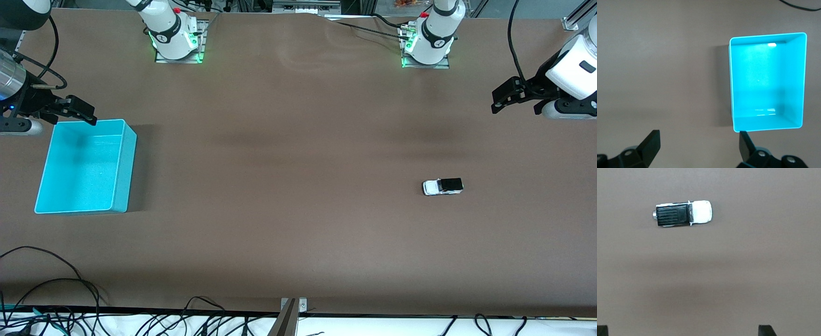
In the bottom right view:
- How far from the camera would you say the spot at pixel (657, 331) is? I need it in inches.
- about 25.7 in
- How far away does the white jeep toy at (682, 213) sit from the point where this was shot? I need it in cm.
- about 56.8 cm
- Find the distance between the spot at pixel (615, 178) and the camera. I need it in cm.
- about 57.2 cm
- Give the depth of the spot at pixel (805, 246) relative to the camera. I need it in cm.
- about 62.1 cm
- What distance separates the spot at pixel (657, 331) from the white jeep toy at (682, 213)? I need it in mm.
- about 306 mm
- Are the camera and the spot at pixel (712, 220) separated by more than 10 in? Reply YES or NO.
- YES
